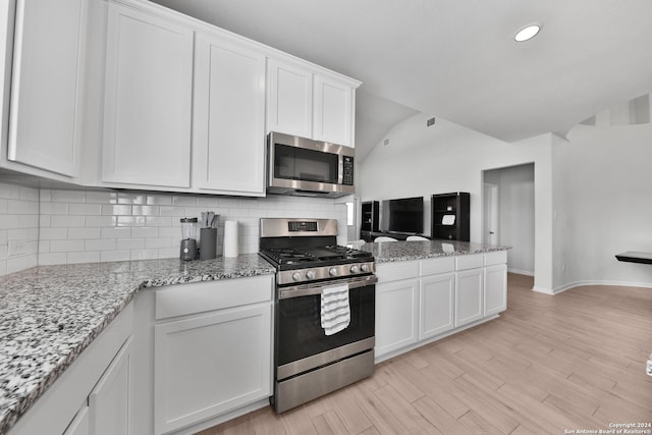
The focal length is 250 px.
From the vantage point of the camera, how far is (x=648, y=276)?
436cm

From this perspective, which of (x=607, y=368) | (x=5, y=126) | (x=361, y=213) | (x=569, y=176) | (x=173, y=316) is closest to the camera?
(x=5, y=126)

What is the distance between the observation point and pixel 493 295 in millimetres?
2803

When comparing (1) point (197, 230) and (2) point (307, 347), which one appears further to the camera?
(1) point (197, 230)

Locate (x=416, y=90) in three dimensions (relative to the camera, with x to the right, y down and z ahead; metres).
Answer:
(0.96, -1.36, 2.63)

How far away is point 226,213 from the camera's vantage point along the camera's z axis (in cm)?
201

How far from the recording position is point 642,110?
4344mm

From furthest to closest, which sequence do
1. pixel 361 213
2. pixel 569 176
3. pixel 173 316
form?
pixel 361 213 > pixel 569 176 > pixel 173 316

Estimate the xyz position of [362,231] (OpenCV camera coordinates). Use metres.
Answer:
(1.14, 0.45, 7.80)

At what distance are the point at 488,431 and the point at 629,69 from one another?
334cm

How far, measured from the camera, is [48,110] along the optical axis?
3.32ft

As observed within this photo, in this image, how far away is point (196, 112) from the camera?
1648 millimetres

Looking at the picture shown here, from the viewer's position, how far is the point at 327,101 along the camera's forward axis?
2146mm

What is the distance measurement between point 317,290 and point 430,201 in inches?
193

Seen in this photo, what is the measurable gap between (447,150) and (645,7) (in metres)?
3.87

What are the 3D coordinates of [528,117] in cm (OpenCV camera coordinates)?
(271, -134, 331)

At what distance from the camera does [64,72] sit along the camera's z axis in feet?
3.64

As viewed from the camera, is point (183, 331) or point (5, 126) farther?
point (183, 331)

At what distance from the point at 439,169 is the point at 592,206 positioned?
2732 millimetres

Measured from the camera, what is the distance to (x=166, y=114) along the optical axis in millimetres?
1577

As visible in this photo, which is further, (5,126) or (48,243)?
(48,243)

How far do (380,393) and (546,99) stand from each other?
355cm

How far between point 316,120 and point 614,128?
589 cm
